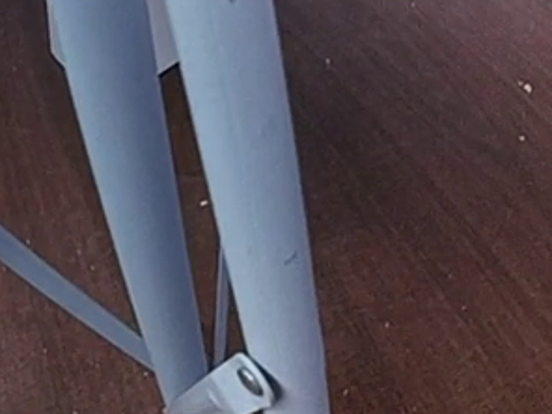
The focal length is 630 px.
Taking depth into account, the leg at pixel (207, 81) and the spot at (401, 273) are 247mm apart.
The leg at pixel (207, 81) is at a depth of 80mm.
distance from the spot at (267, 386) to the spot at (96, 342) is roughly 198mm
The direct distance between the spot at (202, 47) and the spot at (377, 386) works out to 224mm.
